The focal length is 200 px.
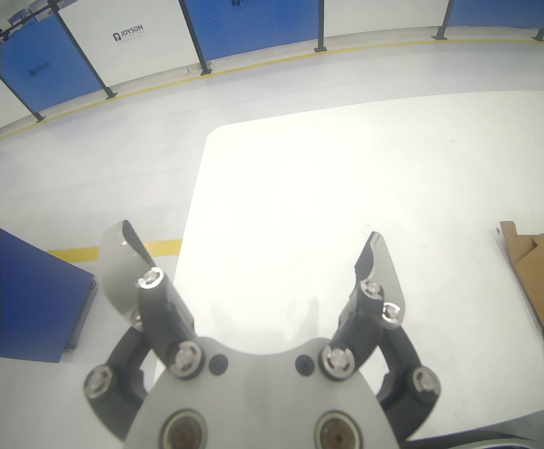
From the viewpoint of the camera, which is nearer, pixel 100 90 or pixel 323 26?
pixel 323 26

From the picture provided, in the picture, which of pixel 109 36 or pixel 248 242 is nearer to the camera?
pixel 248 242

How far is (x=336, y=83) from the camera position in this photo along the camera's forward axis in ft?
6.244

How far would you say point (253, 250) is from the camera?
318 millimetres

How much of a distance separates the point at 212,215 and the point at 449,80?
2.528 metres

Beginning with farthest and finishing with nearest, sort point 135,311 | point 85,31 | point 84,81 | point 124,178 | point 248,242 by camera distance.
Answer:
point 84,81 → point 85,31 → point 124,178 → point 248,242 → point 135,311

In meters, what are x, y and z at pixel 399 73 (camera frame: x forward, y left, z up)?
(1.842, -1.297, 1.453)

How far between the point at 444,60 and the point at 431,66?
0.238m

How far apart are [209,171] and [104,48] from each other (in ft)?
10.979

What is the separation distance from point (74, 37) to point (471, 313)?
3.980m

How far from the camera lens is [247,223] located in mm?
351

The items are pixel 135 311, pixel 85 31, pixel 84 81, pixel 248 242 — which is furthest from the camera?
pixel 84 81

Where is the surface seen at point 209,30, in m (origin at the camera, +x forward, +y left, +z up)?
(2.235, 0.633, 2.259)

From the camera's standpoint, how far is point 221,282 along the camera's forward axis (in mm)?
297

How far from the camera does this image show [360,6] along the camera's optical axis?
2.049 m

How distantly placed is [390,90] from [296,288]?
2.181 meters

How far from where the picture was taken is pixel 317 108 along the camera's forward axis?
171.9 centimetres

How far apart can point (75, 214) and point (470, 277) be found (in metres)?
2.146

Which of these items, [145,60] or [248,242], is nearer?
[248,242]

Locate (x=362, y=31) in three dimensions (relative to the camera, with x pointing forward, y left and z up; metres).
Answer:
(2.277, -1.181, 2.328)

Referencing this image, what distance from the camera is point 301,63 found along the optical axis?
7.473ft

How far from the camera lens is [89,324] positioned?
39.79 inches

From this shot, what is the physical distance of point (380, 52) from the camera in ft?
7.080
